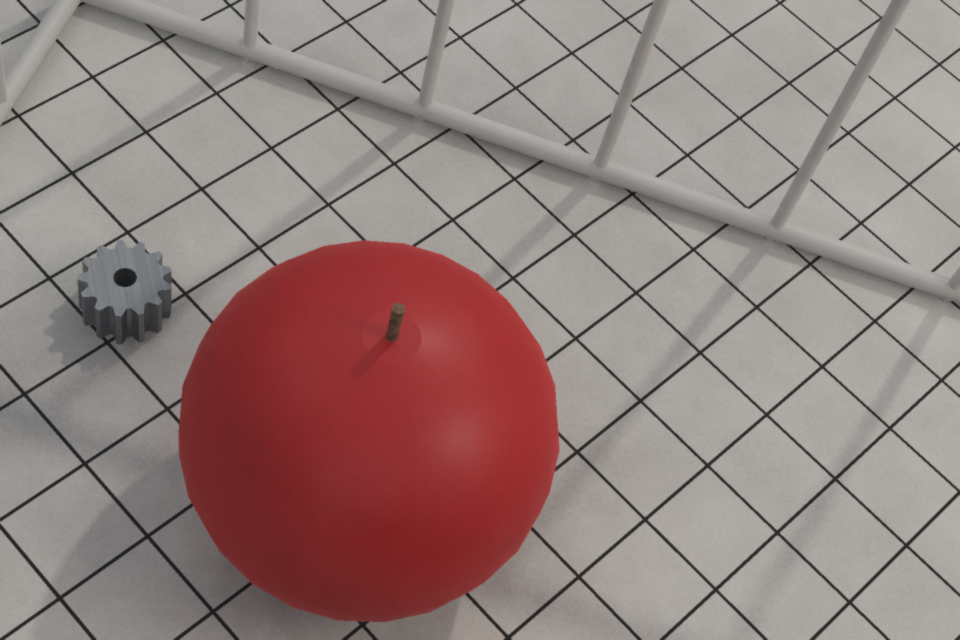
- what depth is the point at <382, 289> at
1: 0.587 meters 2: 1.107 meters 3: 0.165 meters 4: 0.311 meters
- 4
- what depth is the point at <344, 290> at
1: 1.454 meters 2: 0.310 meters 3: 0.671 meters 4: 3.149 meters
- 2
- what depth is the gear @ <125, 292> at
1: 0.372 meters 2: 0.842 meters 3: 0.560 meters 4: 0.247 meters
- 1
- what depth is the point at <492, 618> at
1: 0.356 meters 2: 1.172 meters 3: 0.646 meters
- 1
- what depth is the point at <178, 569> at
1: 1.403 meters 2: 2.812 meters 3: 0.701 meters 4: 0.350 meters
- 4
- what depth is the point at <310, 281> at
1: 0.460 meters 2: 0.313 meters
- 2
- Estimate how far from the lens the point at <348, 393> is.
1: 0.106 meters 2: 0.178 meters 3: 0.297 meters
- 3
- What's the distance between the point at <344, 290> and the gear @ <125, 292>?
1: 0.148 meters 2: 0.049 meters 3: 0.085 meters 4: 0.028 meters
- 3
